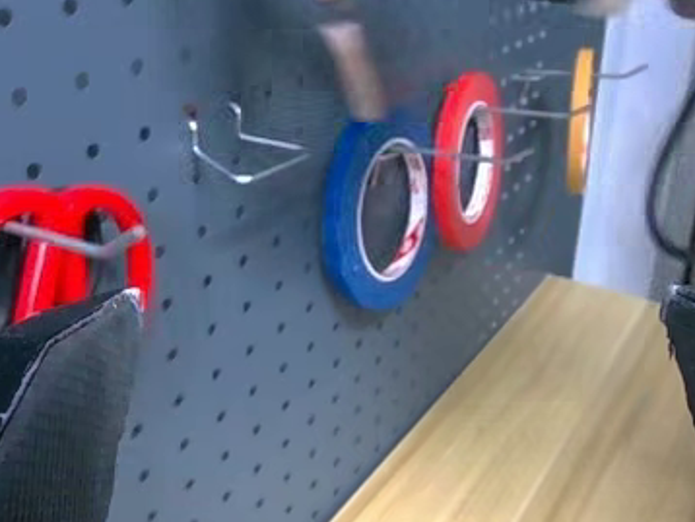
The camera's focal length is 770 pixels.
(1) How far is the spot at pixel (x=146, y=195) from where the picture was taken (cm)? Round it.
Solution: The spot at pixel (x=146, y=195) sits about 28 centimeters away.
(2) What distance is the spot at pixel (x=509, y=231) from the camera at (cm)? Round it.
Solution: Estimated at 63 centimeters.
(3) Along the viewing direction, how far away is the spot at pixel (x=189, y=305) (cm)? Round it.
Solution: The spot at pixel (x=189, y=305) sits about 32 centimeters away.
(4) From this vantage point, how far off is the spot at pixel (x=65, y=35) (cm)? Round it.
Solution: Maybe 24 centimeters.
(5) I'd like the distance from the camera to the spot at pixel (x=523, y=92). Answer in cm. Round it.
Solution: Depth: 57 centimeters.
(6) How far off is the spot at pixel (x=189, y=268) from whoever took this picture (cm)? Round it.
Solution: 31 centimeters.
